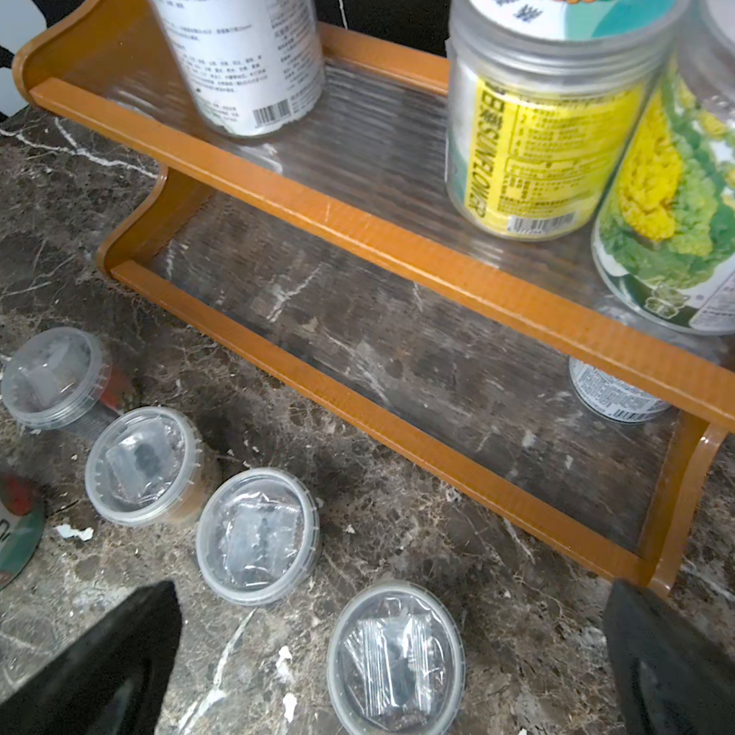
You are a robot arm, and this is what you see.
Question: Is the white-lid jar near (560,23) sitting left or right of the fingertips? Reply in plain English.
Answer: Horizontally, the white-lid jar near (560,23) is offset from the gripper to the right.

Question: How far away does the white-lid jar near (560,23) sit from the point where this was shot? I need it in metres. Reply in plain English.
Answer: The distance from the camera to the white-lid jar near (560,23) comes out to 0.149 meters.

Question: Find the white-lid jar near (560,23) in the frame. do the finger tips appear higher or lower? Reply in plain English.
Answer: In the frame, the finger tips appear lower than the white-lid jar near (560,23).

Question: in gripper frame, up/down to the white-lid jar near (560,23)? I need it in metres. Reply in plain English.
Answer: In the wrist view, the vertical jog that puts the tool tip in line with the white-lid jar near (560,23) is 0.113 meters up.

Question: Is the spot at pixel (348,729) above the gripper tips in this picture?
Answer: No.

